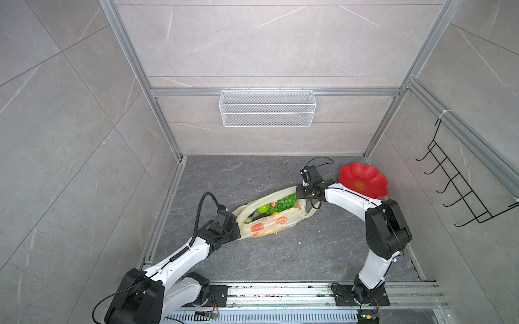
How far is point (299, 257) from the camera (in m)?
0.84
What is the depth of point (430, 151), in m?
0.80
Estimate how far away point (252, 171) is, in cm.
115.2
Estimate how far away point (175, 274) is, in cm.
47.7
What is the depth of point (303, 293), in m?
0.76
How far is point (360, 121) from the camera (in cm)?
108.4
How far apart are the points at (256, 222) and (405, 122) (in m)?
0.86
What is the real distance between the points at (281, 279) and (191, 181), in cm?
68.6
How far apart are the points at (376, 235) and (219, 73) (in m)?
0.86
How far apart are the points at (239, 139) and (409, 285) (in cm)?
104.8
